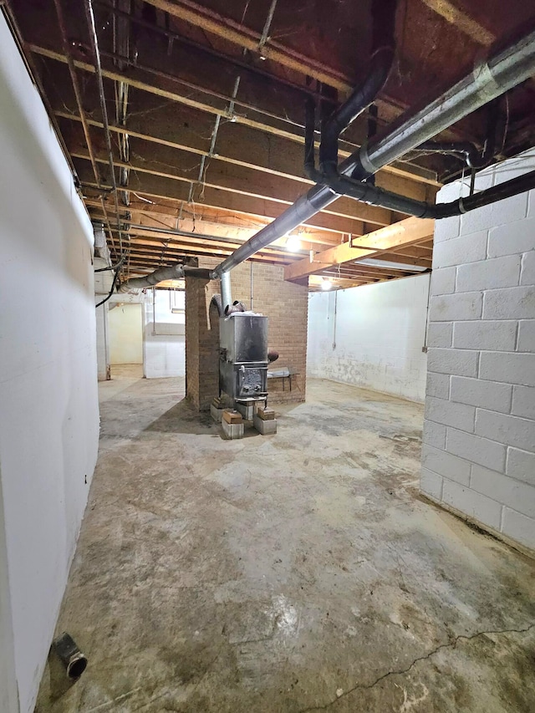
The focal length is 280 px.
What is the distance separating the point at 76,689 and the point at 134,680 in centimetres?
20

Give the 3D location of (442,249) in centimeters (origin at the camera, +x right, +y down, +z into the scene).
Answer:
(132, -81, 214)

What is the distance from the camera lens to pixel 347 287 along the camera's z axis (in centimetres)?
721

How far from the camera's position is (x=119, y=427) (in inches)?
152

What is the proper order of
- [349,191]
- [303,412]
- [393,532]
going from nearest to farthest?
1. [349,191]
2. [393,532]
3. [303,412]

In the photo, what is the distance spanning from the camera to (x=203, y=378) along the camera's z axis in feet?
15.1

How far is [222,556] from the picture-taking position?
65.4 inches

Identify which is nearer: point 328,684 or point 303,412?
point 328,684

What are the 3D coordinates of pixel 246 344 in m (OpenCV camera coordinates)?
(-0.28, -0.15, 3.71)

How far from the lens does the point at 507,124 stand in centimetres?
168

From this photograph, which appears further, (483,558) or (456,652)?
(483,558)

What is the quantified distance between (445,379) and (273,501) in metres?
1.60

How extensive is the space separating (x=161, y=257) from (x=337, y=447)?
3.92 metres

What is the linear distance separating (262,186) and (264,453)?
8.49 feet

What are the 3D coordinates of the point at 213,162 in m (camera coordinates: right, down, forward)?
(-0.42, -1.52, 2.22)

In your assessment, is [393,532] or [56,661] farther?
[393,532]

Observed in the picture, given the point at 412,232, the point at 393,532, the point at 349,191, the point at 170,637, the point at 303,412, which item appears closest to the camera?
the point at 170,637

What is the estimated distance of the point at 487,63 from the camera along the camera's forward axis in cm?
93

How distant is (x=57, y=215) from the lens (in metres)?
1.53

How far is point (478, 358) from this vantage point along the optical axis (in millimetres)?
1920

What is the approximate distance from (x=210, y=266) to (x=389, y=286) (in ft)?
12.8

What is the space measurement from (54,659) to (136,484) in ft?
4.37

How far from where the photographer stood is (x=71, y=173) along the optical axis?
2000 mm
